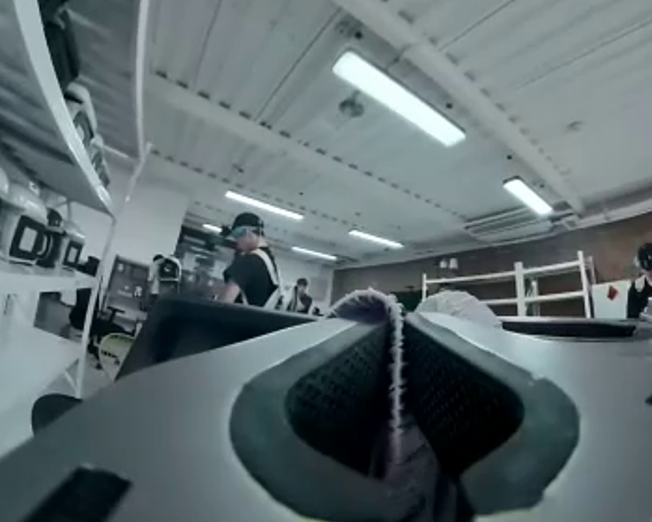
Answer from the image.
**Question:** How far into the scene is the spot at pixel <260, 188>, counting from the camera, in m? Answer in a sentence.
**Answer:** The spot at pixel <260, 188> sits 4.673 metres from the camera.

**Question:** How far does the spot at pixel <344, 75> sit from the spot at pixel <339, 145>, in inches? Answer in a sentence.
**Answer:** Between the spot at pixel <339, 145> and the spot at pixel <344, 75>, the distance is 59.2 inches.

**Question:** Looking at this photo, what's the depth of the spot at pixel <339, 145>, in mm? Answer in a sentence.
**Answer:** The depth of the spot at pixel <339, 145> is 3035 millimetres.

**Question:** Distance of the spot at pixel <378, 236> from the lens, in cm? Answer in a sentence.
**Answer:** Relative to the camera, the spot at pixel <378, 236> sits at a depth of 516.2 centimetres.

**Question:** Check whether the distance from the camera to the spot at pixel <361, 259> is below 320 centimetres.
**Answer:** No.

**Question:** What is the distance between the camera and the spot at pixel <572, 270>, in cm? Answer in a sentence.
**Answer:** Measured from the camera, the spot at pixel <572, 270> is 331.7 centimetres away.

